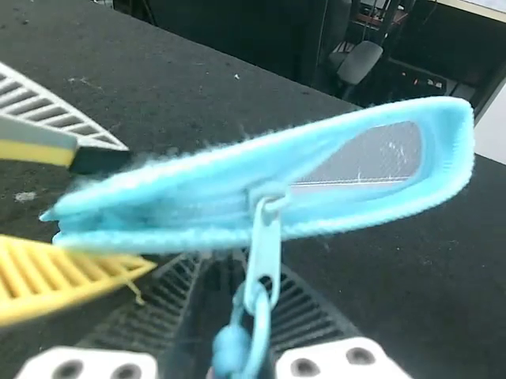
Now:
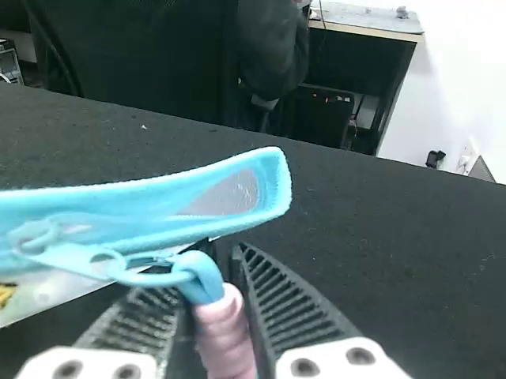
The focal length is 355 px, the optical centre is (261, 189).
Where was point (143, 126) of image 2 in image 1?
[236, 76]
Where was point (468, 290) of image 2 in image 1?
out of view
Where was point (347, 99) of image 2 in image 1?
[439, 85]
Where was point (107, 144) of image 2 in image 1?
[201, 89]
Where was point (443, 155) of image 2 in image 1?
out of view
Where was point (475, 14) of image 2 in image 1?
out of view
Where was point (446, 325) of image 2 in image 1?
out of view
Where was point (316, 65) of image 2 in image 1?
[414, 40]
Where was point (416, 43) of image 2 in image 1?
out of view
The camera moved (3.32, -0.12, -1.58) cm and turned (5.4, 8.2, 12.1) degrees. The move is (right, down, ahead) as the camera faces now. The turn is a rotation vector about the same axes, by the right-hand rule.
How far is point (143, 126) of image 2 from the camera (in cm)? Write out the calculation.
Same point in image 1: (236, 76)
Lens distortion: small
With the camera's turn undone = (236, 76) rotated by (-5.4, -8.2, -12.1) degrees = (166, 122)
Disparity in x = 166 − 143 = 23 px
Pixels from centre = 166 − 261 = -95 px
Depth = (focal length × move right − pixels from centre × move ahead) / disparity = (355 × 3.32 − (-95) × (-1.58)) / 23 = (1178.6 − 150.1) / 23 = 1028.5 / 23 = 44.7 cm
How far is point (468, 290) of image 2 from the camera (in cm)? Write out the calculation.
Same point in image 1: out of view, so can't triangulate
Depth by eye ≈ 27.6 cm
